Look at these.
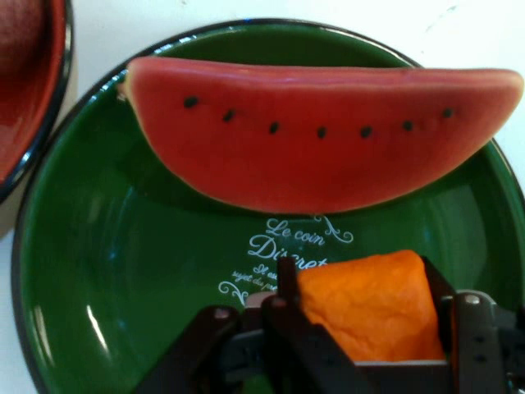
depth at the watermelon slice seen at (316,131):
19.1 cm
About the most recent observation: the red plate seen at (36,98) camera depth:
23.6 cm
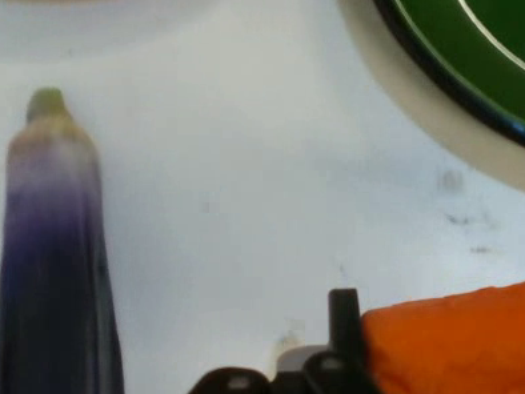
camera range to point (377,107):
29.4 cm
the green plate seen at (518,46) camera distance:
29.0 cm
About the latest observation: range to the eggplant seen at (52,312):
27.1 cm
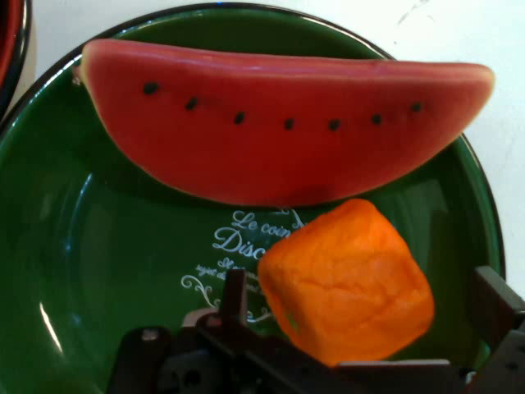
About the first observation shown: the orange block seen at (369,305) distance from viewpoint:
15.1 cm
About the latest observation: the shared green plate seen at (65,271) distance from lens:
21.8 cm
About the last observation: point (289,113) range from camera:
18.1 cm
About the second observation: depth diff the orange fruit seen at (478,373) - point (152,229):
-14.7 cm
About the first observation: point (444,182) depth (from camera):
24.8 cm
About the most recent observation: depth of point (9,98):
20.5 cm
